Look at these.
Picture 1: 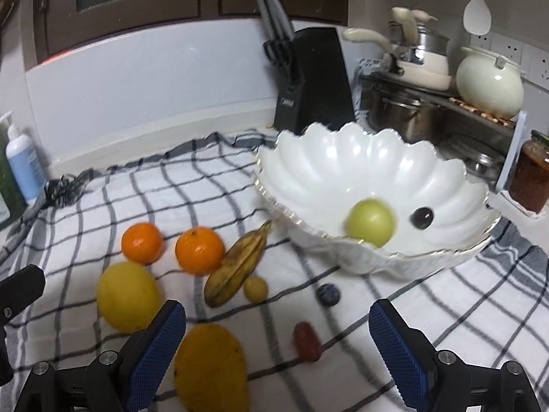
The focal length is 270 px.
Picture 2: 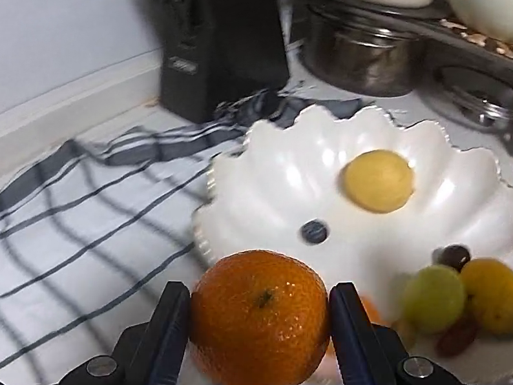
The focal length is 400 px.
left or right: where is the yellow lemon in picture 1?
Left.
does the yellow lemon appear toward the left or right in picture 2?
Right.
